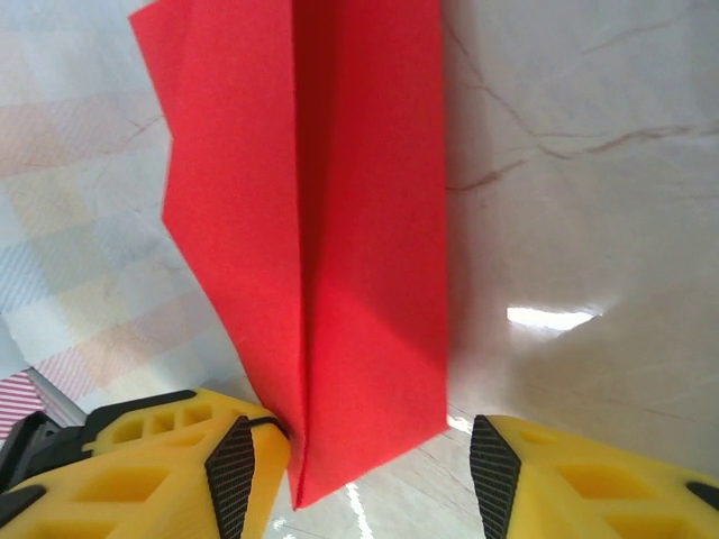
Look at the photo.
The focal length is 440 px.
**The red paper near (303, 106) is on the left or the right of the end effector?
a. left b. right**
a. left

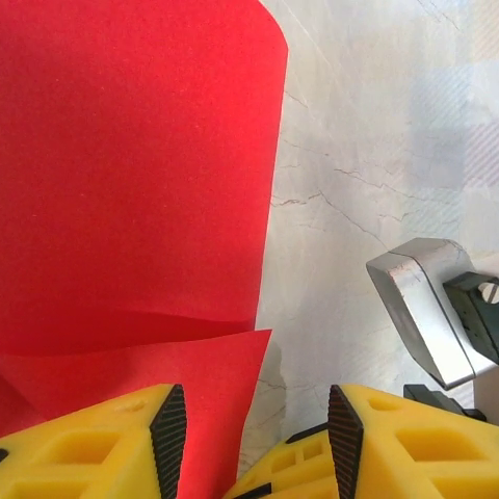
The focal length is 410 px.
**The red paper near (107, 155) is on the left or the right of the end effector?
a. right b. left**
b. left

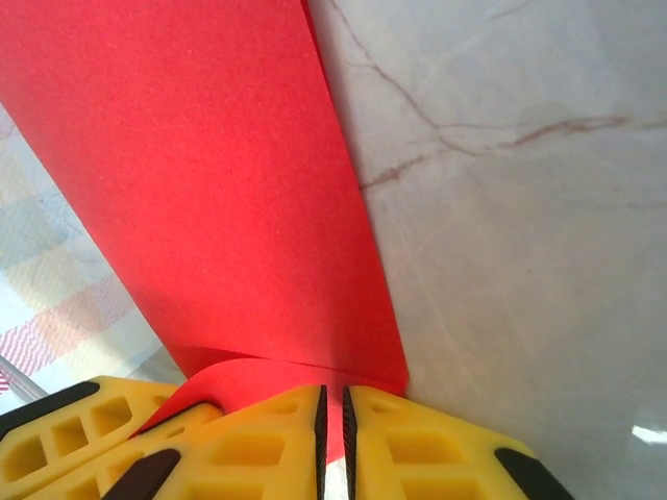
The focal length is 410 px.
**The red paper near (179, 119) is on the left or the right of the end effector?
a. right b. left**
b. left

